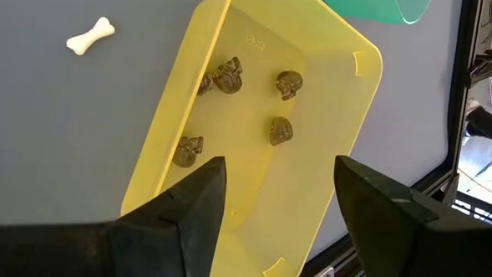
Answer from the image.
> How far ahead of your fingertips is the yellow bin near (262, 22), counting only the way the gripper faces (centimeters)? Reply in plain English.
In the gripper's forward direction, the gap from the tips to the yellow bin near (262, 22) measures 11.9 cm.
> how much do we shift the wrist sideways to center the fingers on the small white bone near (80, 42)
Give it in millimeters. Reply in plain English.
The left-right offset of the small white bone near (80, 42) with respect to the end effector is 106 mm left.
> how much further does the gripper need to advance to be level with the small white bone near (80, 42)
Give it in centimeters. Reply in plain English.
For the fingertips to be even with the small white bone near (80, 42), the arm must advance 5.6 cm.
